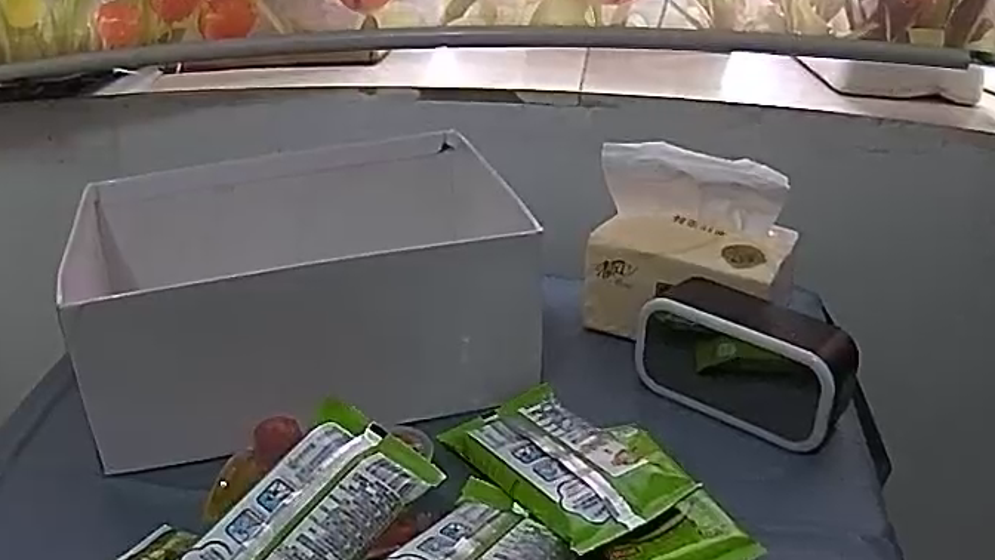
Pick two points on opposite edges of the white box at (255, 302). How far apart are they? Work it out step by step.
Actual span ≈ 28.1 cm
Edge pixels: (65, 335), (541, 255)
Span in the image = √((541 − 65)² + (335 − 255)²) = 483 px
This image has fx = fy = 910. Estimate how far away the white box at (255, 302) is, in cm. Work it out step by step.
Distance from the camera = focal length × actual span / span in the image = 910 × 28.1 / 483 = 52.9 cm
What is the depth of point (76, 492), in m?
0.52
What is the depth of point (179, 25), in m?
0.74
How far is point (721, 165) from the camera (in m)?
0.58
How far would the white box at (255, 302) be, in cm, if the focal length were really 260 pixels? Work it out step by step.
Distance from the camera = focal length × actual span / span in the image = 260 × 28.1 / 483 = 15.1 cm
